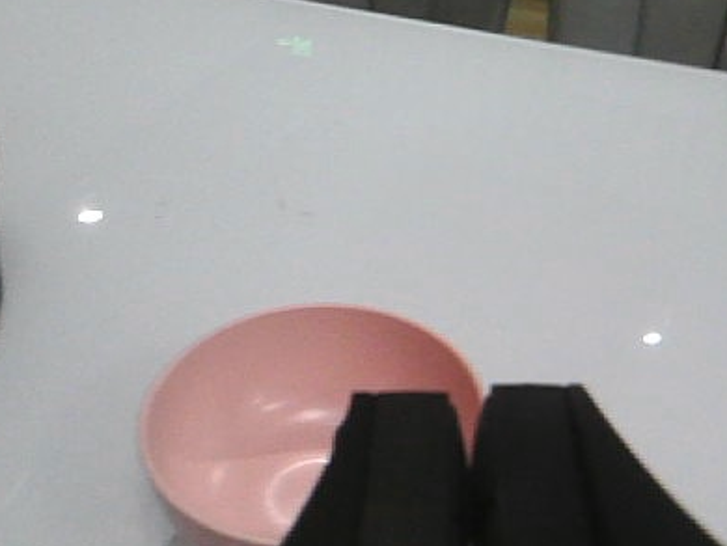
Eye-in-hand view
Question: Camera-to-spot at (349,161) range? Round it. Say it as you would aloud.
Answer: Sixty-six centimetres.

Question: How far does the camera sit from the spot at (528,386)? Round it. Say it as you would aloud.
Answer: Eleven centimetres.

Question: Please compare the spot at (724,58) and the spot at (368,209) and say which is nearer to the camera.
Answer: The spot at (368,209).

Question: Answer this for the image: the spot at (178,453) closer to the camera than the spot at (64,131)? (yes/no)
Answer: Yes.

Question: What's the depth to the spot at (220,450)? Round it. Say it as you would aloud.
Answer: Forty centimetres.

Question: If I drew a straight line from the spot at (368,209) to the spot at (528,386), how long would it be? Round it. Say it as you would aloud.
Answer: Fifty centimetres.

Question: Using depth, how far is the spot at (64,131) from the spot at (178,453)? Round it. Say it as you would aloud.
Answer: Thirty-eight centimetres.

